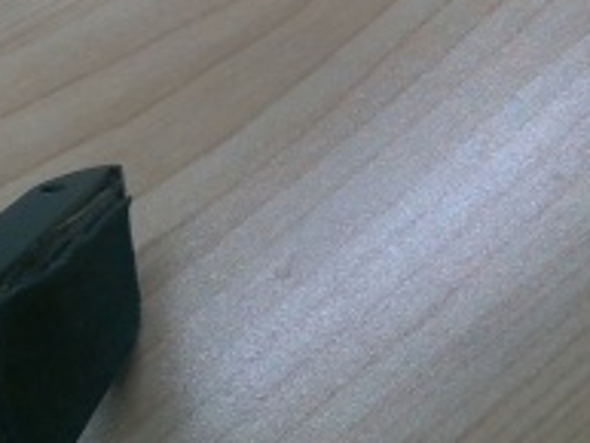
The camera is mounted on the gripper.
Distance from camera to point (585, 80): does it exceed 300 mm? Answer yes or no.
No.
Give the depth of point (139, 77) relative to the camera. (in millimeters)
Approximately 124 mm.
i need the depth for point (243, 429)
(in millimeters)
That's 98 mm.
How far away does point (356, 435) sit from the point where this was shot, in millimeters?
The depth is 97 mm.
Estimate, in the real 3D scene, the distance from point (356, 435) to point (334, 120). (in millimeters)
Estimated: 54 mm.
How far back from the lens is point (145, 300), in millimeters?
Roughly 107 mm.
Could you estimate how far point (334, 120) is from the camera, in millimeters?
Estimated at 118 mm.
